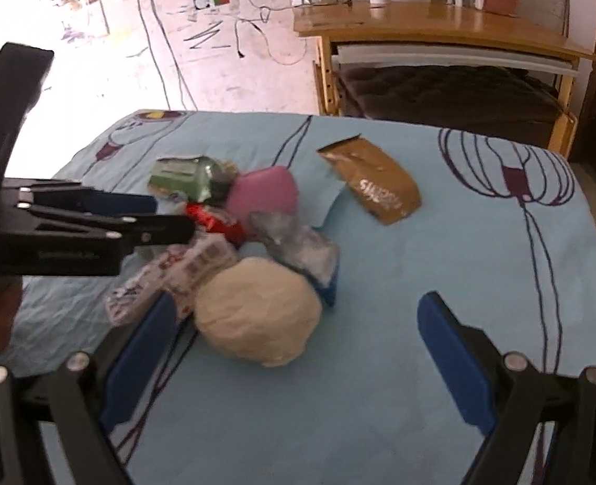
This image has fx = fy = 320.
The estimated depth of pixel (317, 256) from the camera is 15.5 cm.
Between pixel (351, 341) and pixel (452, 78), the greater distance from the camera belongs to pixel (452, 78).
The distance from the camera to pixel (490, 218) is 20.3 cm.
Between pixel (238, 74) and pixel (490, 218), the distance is 149.3 cm.
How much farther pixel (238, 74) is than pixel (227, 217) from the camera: 118.0 cm.
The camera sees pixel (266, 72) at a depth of 138.3 cm.
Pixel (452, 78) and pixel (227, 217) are 118.6 cm apart.
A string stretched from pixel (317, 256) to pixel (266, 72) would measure 148.2 cm.
